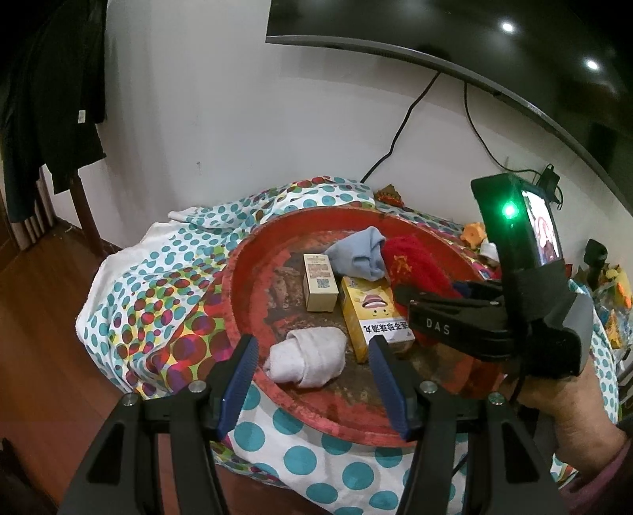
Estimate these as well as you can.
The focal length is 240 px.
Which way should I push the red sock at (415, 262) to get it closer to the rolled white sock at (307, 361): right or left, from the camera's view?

Left

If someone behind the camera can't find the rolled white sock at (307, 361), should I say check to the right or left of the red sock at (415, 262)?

Left

